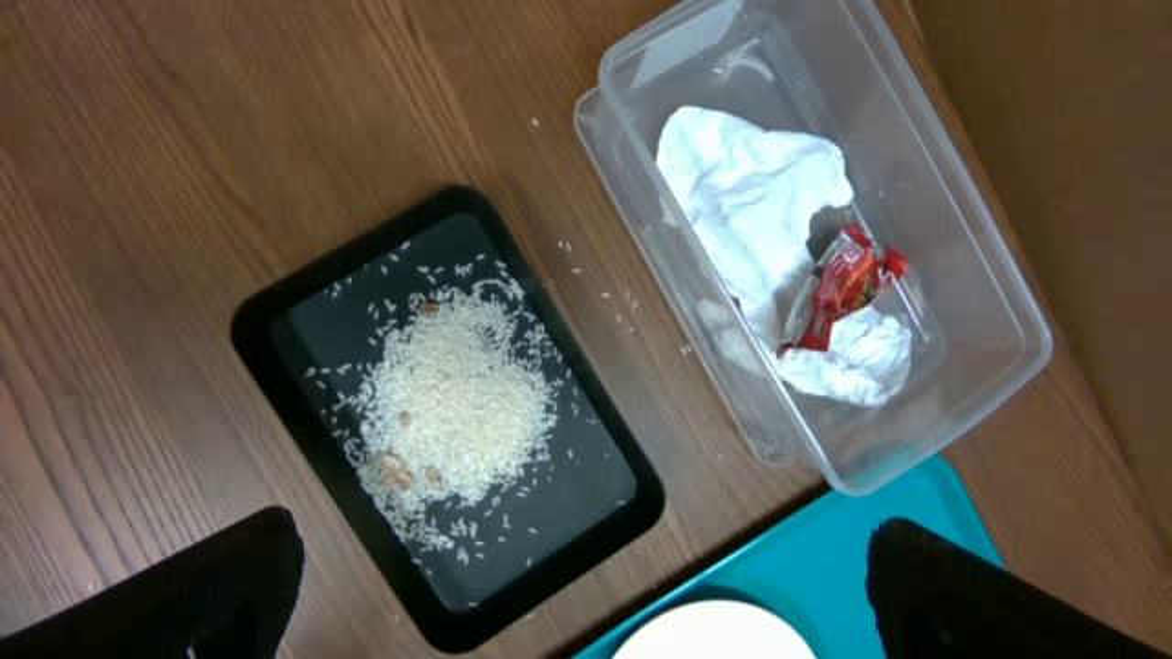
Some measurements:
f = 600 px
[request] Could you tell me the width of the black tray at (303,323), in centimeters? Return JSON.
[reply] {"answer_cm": 20.1}
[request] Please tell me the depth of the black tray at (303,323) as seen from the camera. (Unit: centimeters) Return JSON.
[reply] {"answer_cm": 40.8}
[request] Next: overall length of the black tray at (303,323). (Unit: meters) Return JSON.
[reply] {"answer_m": 0.289}
